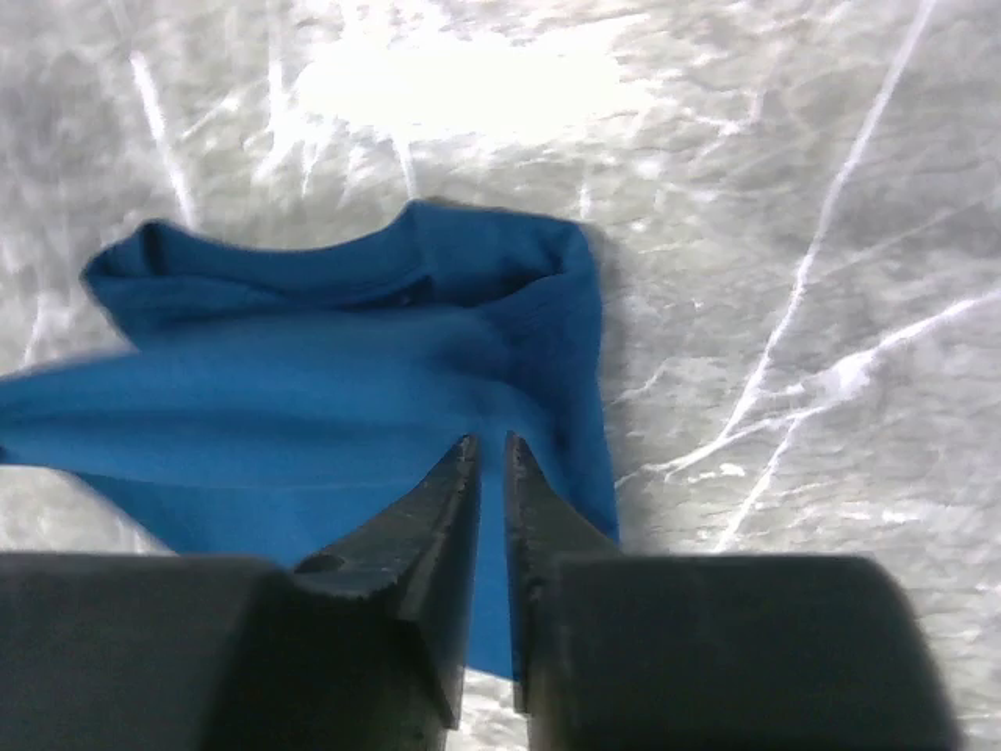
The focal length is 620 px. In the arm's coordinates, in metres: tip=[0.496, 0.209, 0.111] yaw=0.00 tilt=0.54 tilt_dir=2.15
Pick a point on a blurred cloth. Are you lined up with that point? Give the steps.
Blurred cloth: pixel (362, 393)
Where the gripper would land: (572, 333)
Error right in the picture ~ -0.070 m
Error up in the picture ~ -0.021 m
Picture right, in the arm's axes = (cos(yaw), sin(yaw)) = (cos(0.00), sin(0.00)) = (1.000, 0.000)
Picture up, in the arm's axes = (-sin(yaw), cos(yaw)) = (0.000, 1.000)
Move = error right * picture right + error up * picture up = -0.070 * (1.000, 0.000) + (-0.021) * (0.000, 1.000) = (-0.070, -0.021) m
Target = tip + move = (0.496, 0.209) + (-0.070, -0.021) = (0.426, 0.188) m
Length of the move = sqrt((-0.070)**2 + (-0.021)**2) = 0.073 m
Lined up (within 0.02 m)? 0.073 >= 0.02, so no
